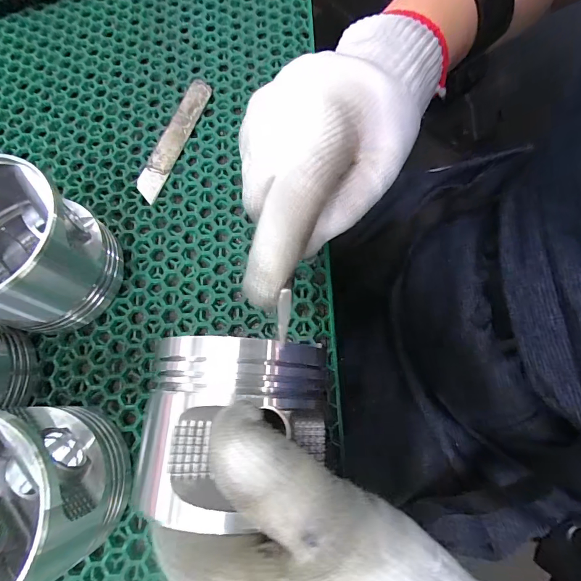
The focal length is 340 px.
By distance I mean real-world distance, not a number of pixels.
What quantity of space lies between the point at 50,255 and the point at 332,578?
7.37 inches

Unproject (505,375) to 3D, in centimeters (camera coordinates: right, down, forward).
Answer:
(16.4, 6.5, 26.2)

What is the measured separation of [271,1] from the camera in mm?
282

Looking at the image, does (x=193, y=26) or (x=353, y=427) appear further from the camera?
(x=353, y=427)

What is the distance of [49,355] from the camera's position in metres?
0.21

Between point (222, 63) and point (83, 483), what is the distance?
291 mm

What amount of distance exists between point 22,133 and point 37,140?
15mm

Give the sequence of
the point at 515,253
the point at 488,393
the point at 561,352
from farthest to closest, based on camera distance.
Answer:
the point at 488,393 → the point at 515,253 → the point at 561,352

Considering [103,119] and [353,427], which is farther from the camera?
[353,427]

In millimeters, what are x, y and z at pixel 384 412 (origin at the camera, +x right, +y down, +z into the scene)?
(103, 133, 376)

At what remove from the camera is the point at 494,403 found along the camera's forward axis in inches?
10.78

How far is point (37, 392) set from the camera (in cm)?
20.6

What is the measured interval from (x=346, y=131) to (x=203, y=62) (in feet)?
0.64

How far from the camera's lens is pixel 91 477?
0.16 metres

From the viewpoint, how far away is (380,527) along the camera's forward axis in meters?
0.11

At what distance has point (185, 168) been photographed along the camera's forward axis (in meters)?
0.24

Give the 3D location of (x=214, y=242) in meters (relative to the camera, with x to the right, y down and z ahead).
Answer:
(-0.051, -0.032, 0.229)

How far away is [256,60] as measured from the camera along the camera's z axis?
268mm

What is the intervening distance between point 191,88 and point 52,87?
0.11 meters

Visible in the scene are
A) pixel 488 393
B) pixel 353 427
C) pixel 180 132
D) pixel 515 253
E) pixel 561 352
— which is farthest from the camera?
pixel 353 427

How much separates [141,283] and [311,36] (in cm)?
23.8

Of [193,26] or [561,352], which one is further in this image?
[193,26]

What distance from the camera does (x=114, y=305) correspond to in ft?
0.71
